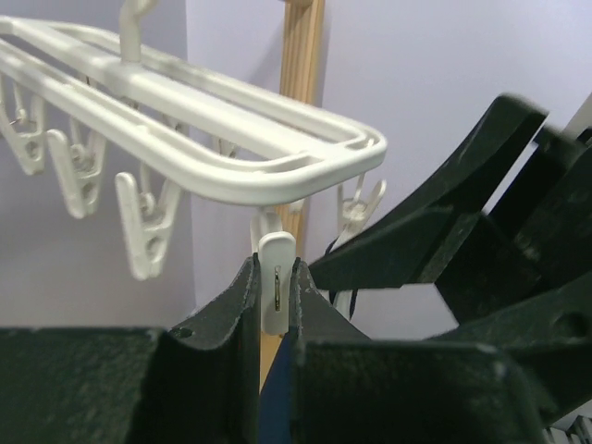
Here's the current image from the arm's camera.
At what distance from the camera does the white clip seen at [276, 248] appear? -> 13.2 centimetres
